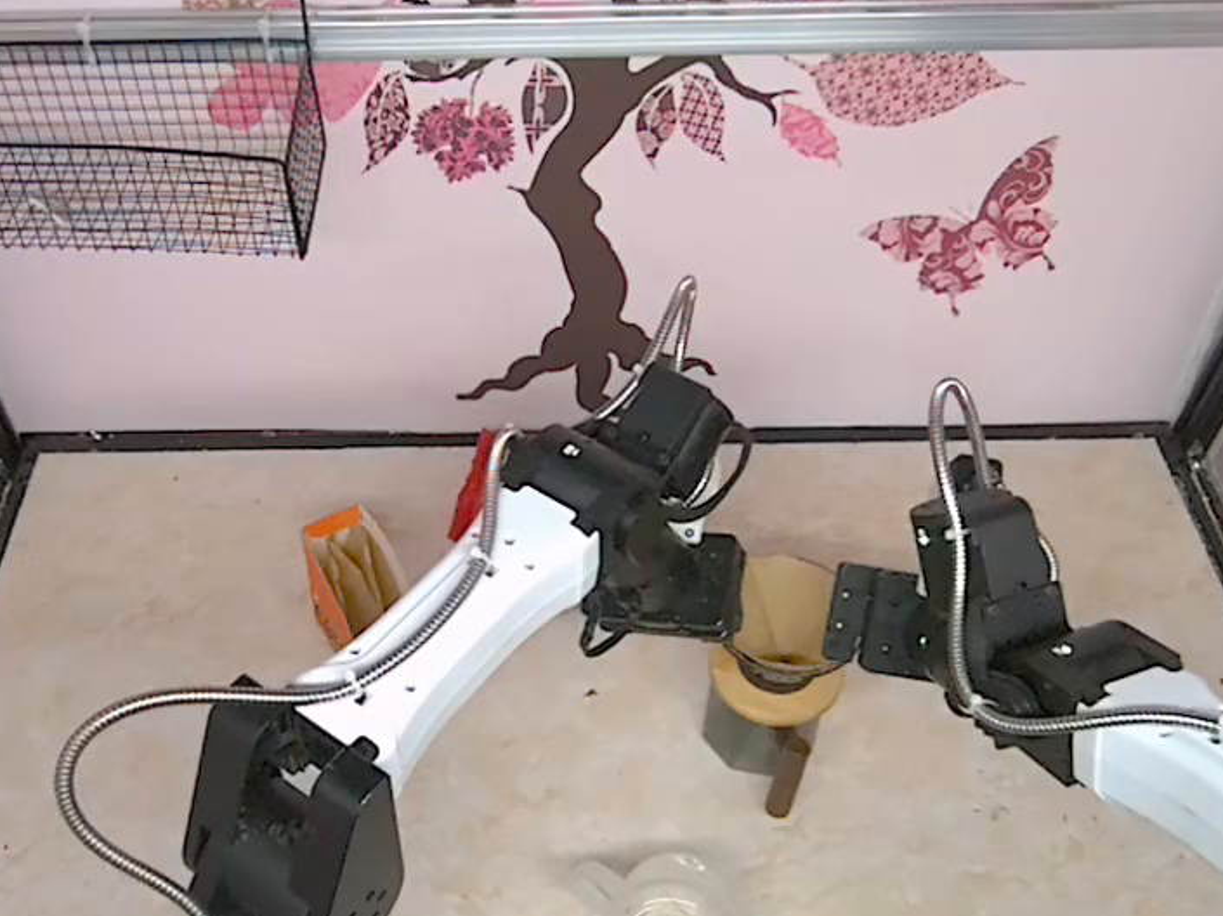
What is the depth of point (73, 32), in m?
0.910
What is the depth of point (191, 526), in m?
1.177
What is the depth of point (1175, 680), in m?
0.612
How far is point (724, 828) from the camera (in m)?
0.973
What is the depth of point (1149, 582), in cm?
113.5
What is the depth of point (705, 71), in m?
1.002
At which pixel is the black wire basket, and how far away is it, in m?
(6, 118), 0.965 m
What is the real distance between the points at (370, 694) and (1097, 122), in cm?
82.4
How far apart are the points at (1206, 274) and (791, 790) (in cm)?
66.3
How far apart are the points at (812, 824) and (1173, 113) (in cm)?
66.0
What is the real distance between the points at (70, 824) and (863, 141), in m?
0.833
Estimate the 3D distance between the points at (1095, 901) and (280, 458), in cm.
81.0
